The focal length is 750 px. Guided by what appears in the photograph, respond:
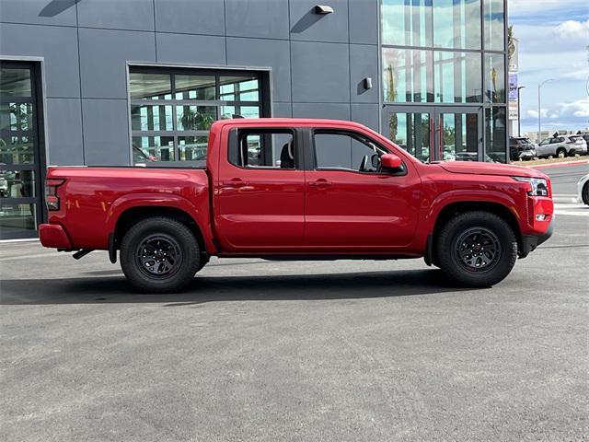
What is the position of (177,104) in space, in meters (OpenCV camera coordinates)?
(-2.68, -2.66, 17.20)

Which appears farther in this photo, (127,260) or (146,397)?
(127,260)

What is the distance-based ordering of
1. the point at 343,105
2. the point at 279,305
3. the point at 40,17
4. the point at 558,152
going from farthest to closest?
the point at 558,152 → the point at 343,105 → the point at 40,17 → the point at 279,305

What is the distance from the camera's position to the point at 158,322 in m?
6.99

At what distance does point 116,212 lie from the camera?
8.44 m

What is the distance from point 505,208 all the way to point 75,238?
491 centimetres

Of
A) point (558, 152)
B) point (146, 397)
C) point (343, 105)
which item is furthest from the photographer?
point (558, 152)

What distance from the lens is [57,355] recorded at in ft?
19.1

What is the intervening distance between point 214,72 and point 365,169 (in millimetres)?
9786

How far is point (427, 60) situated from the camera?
67.7 ft

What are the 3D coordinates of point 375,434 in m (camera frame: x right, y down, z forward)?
(0.44, 1.15, 4.08)

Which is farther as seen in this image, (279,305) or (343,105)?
(343,105)

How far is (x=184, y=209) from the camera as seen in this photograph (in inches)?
333

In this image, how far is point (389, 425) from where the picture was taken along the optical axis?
4.20 metres

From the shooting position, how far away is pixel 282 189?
335 inches

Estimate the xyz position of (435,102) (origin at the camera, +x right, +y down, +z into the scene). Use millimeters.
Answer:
(3865, -3235, 20609)

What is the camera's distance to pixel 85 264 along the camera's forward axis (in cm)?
1154

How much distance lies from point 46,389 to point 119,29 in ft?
41.4

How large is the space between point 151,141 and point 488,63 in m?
10.3

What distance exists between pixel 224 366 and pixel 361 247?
11.5ft

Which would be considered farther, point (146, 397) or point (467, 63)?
point (467, 63)

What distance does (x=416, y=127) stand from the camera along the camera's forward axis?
20391mm

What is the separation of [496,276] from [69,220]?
4.87 m
